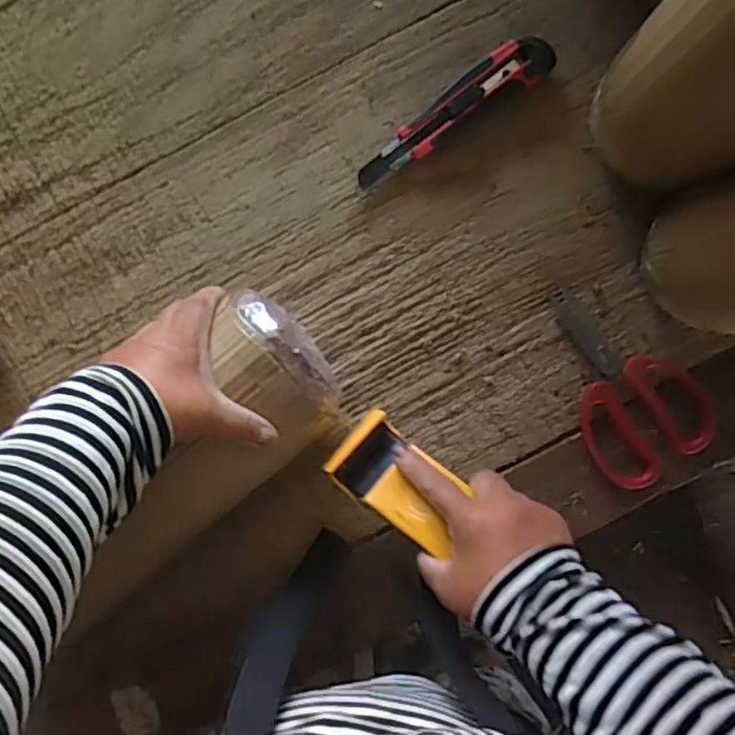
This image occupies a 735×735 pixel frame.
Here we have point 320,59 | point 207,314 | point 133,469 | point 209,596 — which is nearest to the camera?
point 133,469

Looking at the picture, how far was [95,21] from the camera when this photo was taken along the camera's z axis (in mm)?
555

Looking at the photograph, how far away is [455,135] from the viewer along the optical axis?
54.9 centimetres

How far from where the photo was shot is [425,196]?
0.561 metres

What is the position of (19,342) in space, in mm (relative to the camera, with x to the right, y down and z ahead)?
(-306, -22, 574)

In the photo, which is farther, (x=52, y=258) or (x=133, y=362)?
(x=52, y=258)

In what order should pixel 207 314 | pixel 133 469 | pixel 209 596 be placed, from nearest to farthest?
pixel 133 469
pixel 207 314
pixel 209 596

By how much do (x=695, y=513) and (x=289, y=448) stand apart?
1.087 m

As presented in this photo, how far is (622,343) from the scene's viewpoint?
1.871ft

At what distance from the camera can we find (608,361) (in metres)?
0.565

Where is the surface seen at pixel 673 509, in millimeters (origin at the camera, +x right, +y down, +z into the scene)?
(607, 282, 1296)

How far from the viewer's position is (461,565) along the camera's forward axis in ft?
1.433

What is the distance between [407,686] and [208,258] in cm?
37.5

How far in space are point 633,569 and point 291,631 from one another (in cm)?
104.5

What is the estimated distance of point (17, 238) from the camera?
0.572m

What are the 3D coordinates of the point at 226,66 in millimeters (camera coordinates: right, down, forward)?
(-121, -256, 556)

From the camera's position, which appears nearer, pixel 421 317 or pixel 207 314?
pixel 207 314

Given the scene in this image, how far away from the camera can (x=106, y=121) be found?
56.1cm

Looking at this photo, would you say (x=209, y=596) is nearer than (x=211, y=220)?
No

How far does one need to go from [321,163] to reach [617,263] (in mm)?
270

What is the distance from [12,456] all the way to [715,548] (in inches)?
52.29

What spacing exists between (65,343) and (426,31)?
0.411 m

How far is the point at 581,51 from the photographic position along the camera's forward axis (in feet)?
1.806
